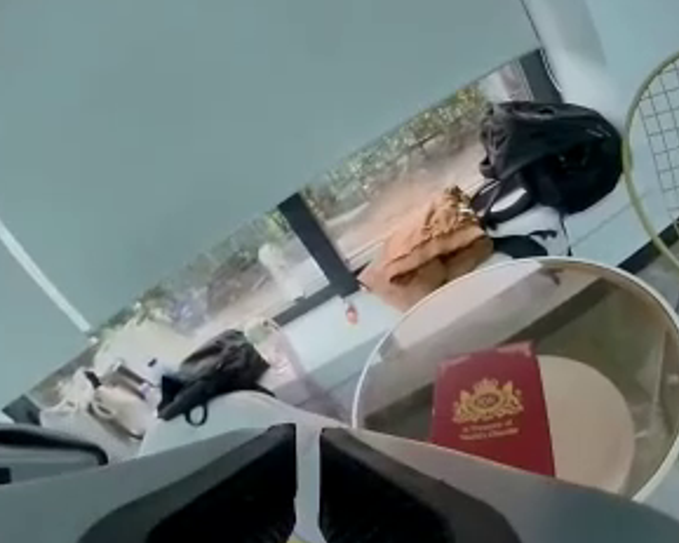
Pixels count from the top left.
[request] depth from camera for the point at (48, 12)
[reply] 25.3 inches.
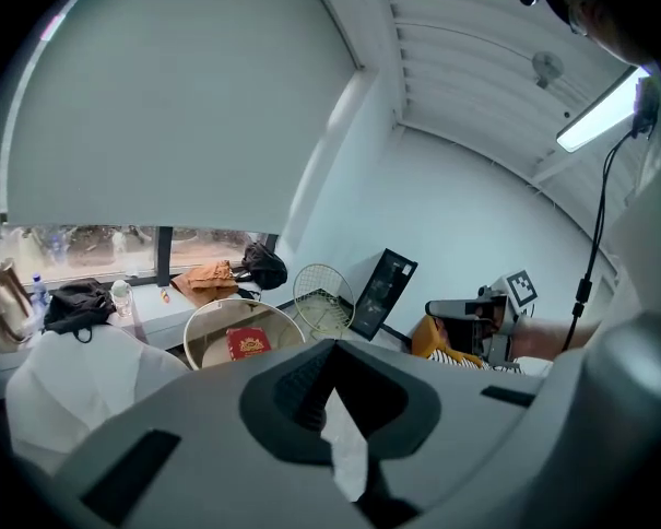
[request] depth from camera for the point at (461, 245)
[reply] 69.2 inches.
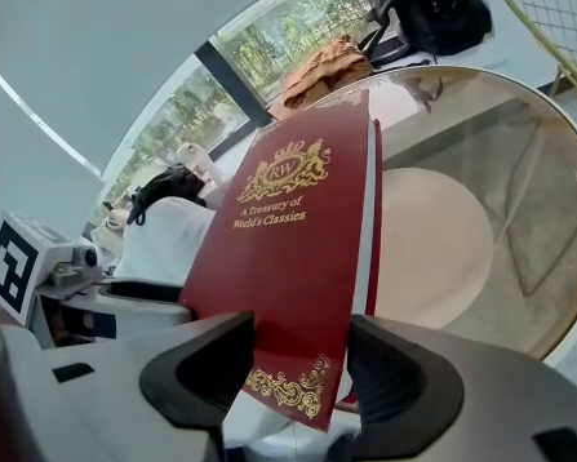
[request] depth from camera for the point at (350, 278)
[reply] 4.0 inches.
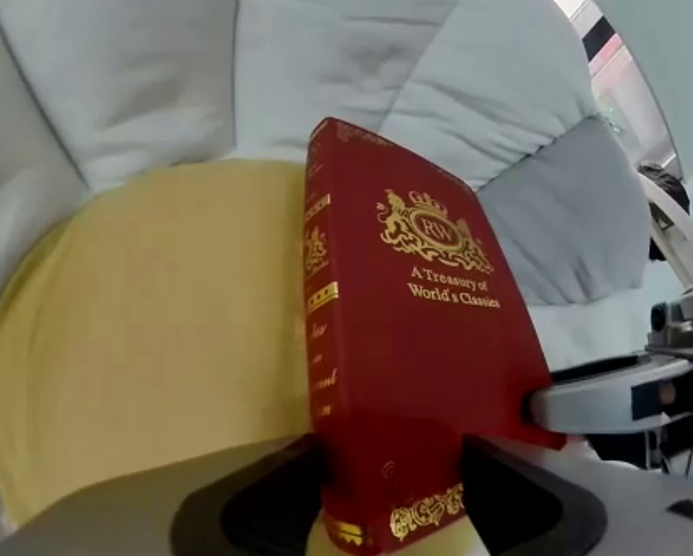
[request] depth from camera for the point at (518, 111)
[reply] 8.4 inches.
